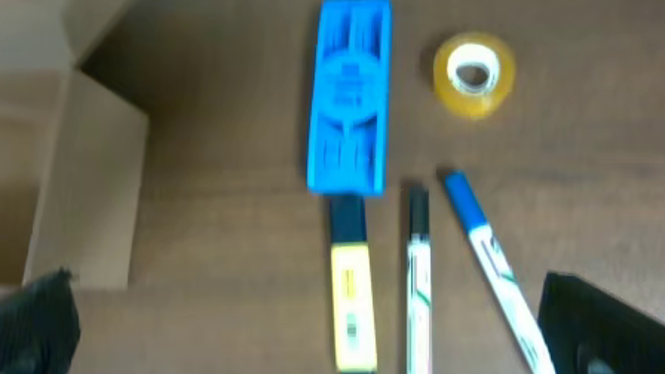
Does a leftward nudge carry the yellow tape roll away from the centre or toward the centre of the image? Answer in JSON.
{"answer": "toward the centre"}
Relative to the yellow tape roll, is the camera's pointing error a rightward one? Answer in JSON.
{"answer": "no"}
